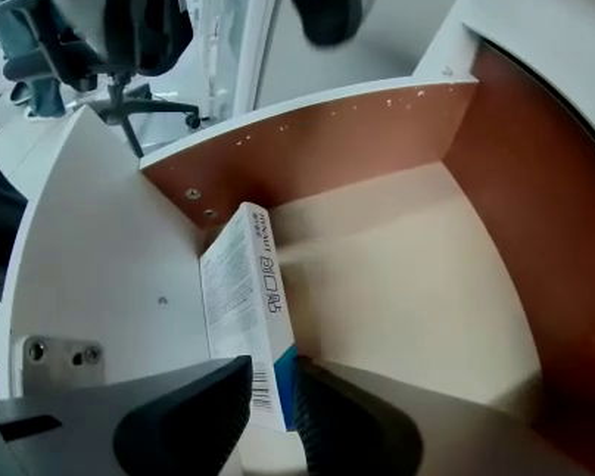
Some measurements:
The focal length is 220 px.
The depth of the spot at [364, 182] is 213 millimetres.
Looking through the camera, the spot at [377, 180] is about 211 millimetres away.
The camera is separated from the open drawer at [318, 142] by 159 millimetres.
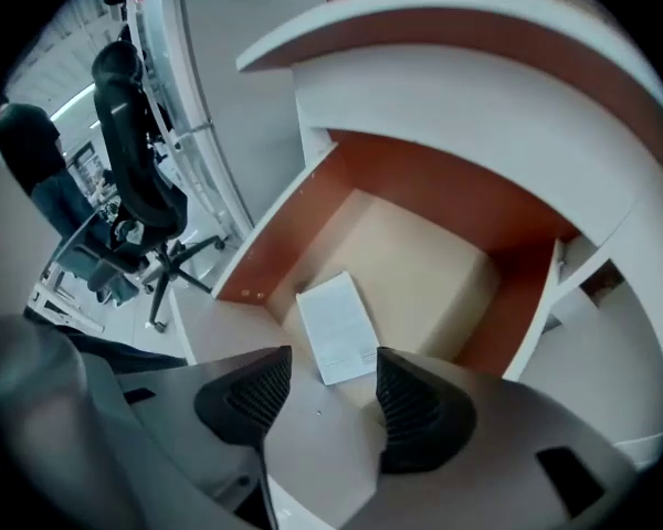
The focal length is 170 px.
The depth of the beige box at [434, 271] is 219 millimetres.
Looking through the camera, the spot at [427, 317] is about 207 millimetres away.
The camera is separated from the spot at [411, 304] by 219 millimetres.
